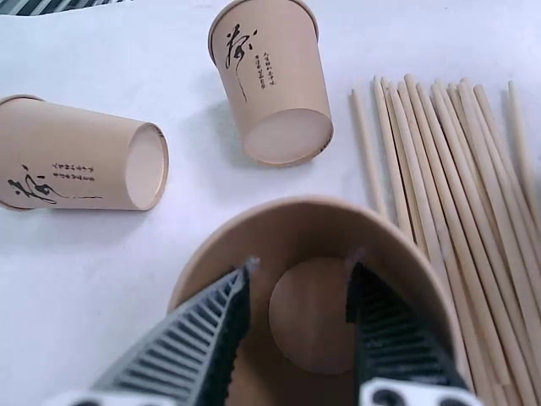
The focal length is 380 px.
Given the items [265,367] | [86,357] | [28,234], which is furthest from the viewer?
[28,234]

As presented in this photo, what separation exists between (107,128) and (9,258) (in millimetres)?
116

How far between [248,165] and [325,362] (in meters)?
0.136

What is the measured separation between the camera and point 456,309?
0.572ft

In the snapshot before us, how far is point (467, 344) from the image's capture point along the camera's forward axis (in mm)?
164

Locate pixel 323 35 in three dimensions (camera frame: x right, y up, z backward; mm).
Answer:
(42, 137, -312)

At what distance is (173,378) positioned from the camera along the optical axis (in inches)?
3.28

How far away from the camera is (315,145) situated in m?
0.230

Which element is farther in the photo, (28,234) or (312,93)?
(28,234)

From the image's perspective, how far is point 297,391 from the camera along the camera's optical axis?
0.143 meters

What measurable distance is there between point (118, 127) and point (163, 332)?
153mm

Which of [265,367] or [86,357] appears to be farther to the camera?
[86,357]

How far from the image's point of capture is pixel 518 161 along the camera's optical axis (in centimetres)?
20.8

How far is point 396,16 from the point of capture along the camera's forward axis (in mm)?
305

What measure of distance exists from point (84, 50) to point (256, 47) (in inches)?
9.84

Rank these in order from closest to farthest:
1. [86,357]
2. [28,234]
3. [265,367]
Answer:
[265,367] < [86,357] < [28,234]

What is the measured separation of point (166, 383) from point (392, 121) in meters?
0.210

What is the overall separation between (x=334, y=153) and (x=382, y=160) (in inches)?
1.17

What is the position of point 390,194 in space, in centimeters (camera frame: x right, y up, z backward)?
(6.7, 0.5, -21.4)

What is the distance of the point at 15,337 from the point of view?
0.216 meters

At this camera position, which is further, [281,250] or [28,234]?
[28,234]

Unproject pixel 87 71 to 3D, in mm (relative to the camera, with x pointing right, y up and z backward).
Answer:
(-171, 123, -357)

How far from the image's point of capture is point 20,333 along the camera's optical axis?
216mm
